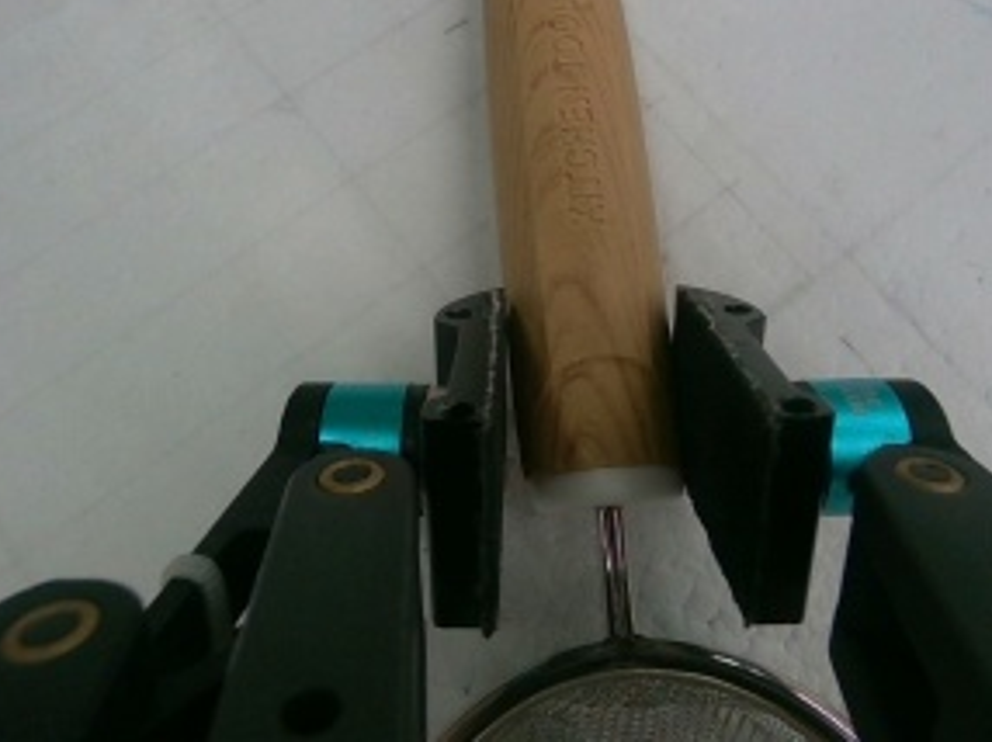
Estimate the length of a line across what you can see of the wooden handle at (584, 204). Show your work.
Real size ≈ 2.0 cm
Endpoints: (501, 212), (650, 199)
Size in the image = √((650 - 501)² + (212 - 199)²) = 150 px
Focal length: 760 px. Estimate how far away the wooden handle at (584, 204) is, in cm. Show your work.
Depth = focal length × real size / size in the image = 760 × 2.0 / 150 = 10.1 cm
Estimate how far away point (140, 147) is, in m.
0.126
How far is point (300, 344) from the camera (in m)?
0.118
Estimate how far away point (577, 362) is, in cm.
9.1
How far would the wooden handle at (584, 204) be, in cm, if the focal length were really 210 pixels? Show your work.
Depth = focal length × real size / size in the image = 210 × 2.0 / 150 = 2.8 cm
